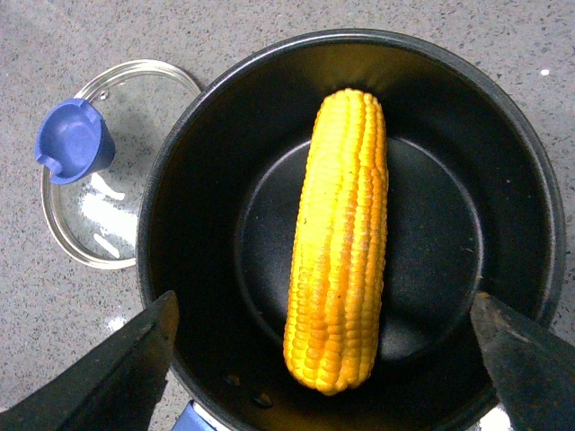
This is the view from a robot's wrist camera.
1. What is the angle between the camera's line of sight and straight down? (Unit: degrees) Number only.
22
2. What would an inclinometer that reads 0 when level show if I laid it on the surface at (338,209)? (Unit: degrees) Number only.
9
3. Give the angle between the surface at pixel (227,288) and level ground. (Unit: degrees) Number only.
78
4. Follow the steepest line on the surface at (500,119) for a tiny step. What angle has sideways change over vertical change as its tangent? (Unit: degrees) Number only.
8
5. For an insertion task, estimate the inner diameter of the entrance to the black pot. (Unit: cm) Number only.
16.4
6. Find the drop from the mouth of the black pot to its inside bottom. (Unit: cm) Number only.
8.1
